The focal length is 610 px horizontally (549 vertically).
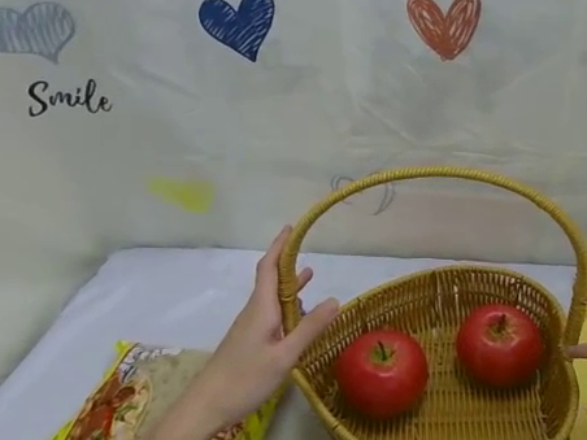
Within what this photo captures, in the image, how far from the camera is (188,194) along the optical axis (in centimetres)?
80.4

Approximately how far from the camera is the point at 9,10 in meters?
0.622

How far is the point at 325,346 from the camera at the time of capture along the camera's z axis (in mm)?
624

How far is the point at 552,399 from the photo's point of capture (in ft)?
1.843

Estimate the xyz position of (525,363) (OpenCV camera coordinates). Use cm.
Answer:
(21.7, 15.3, 56.4)

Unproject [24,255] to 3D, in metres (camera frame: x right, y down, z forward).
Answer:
(-0.275, 0.037, 0.757)

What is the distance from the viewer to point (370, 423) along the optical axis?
0.594 metres

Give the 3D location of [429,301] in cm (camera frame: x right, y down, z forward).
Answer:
(14.7, 10.0, 66.9)

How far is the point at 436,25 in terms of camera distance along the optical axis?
0.593 m

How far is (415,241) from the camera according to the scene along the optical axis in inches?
31.16

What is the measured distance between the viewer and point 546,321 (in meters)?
0.574

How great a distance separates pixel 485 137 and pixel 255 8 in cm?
28.9

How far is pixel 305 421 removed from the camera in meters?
0.620
